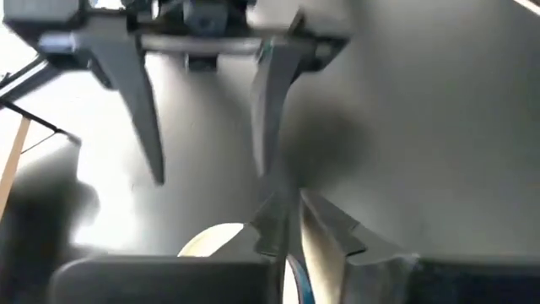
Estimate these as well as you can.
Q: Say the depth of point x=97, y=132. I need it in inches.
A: 13.7 inches
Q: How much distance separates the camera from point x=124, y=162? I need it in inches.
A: 11.8 inches
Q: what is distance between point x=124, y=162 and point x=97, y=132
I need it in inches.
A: 3.5 inches
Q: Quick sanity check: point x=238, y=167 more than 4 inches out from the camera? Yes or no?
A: Yes
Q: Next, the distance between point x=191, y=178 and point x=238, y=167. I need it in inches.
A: 1.9 inches
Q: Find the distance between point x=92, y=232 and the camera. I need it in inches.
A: 10.6 inches
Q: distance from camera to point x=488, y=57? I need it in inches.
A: 7.6 inches
